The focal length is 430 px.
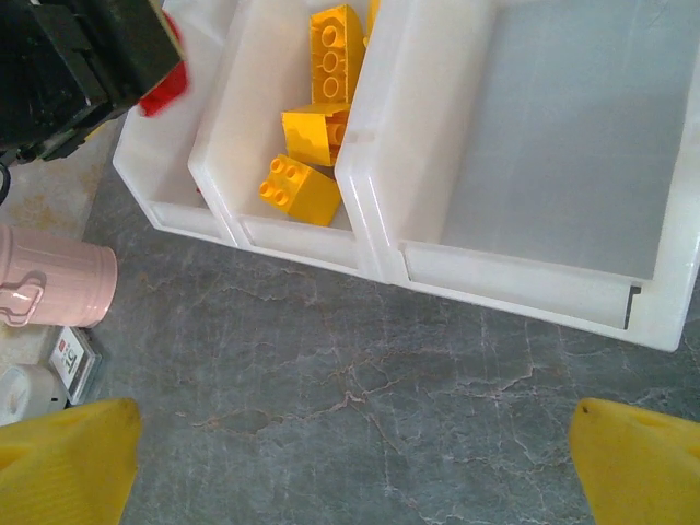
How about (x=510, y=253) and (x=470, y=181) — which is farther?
(x=470, y=181)

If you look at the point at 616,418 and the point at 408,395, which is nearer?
the point at 616,418

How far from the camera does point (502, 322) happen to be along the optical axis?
0.209 m

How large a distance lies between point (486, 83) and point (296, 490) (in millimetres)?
264

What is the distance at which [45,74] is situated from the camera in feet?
0.604

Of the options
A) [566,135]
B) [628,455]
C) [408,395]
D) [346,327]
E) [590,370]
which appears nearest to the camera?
[628,455]

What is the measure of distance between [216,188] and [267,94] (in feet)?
0.232

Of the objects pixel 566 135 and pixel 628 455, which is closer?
pixel 628 455

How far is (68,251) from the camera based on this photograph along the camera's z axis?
16.67 inches

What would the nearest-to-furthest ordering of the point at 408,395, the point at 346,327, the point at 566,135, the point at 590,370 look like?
the point at 590,370, the point at 566,135, the point at 408,395, the point at 346,327

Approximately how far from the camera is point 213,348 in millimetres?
332

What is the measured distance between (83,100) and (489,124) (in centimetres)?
19.8

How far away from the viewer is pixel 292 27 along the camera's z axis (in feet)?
0.921

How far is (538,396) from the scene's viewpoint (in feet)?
0.632

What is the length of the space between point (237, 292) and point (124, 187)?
0.259m

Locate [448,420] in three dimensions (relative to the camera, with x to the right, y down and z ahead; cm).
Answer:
(4.7, 8.1, 21.4)

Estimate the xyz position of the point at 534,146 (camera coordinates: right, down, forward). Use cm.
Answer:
(9.2, -5.8, 21.7)

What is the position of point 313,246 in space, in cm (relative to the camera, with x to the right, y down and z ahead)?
(-2.3, -0.7, 24.0)

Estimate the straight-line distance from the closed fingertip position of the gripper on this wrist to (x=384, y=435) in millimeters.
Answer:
153

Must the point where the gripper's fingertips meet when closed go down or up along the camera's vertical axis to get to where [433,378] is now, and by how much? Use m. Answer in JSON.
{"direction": "down", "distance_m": 0.028}

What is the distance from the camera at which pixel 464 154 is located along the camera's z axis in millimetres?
237

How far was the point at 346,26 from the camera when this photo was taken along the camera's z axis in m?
0.271

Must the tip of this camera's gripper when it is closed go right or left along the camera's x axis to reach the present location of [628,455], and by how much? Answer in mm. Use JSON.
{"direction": "right", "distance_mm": 48}

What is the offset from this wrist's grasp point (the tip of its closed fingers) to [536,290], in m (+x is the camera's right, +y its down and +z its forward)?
(0.070, -0.023, 0.072)

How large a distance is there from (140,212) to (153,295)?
106 mm

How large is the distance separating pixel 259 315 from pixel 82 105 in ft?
0.567

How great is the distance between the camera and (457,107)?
0.225m
